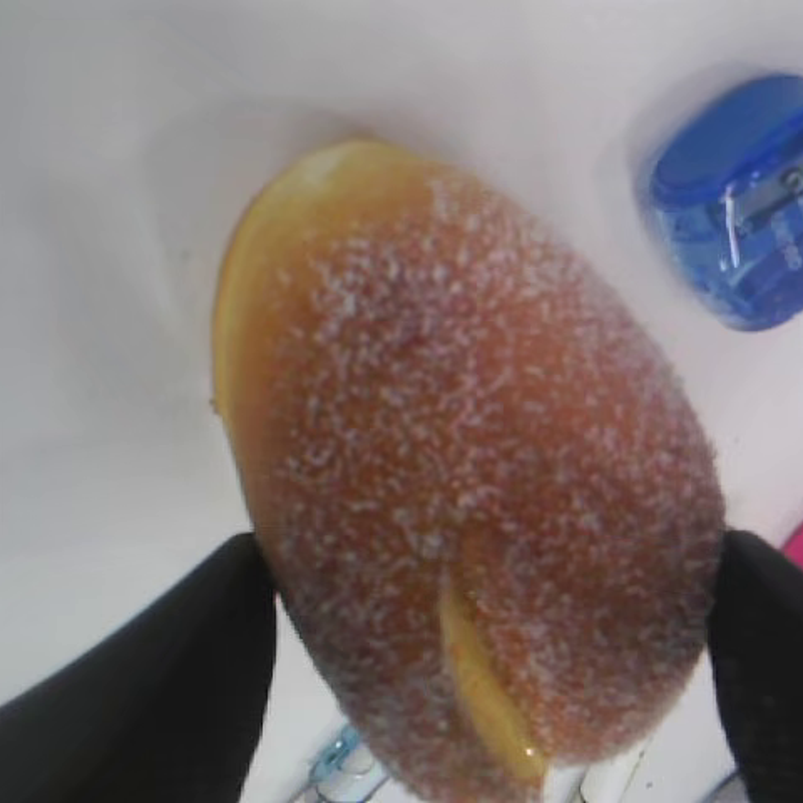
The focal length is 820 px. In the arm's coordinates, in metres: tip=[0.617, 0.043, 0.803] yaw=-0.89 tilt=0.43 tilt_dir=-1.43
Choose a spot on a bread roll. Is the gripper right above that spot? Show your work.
Bread roll: pixel (469, 502)
Where the gripper would land: (494, 591)
Offset right in the image ≈ -0.008 m
Offset up in the image ≈ 0.028 m
Image right, in the arm's axes = (cos(yaw), sin(yaw)) = (cos(-0.89), sin(-0.89)) = (0.629, -0.777)
Image up, in the arm's axes = (-sin(yaw), cos(yaw)) = (0.777, 0.629)
Move = offset right · image right + offset up · image up = -0.008 · (0.629, -0.777) + 0.028 · (0.777, 0.629) = (0.017, 0.024) m
Goal = tip + move = (0.617, 0.043) + (0.017, 0.024) = (0.634, 0.067) m
Length of the move = √(0.017² + 0.024²) = 0.029 m
Lined up (within 0.02 m)? 0.029 ≥ 0.02, so no
